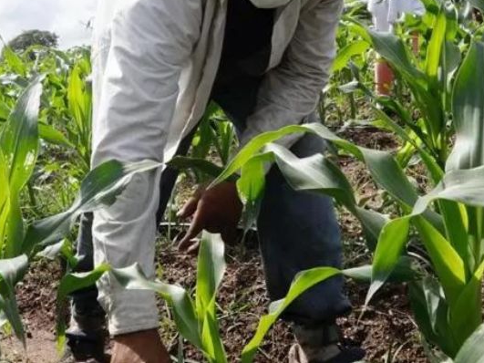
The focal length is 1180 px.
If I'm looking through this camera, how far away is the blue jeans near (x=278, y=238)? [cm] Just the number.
252.6

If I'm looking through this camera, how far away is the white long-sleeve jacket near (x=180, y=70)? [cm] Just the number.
231.3

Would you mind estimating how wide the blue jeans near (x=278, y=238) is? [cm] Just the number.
49.8

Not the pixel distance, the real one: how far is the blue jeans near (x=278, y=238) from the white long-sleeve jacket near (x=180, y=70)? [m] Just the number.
0.465

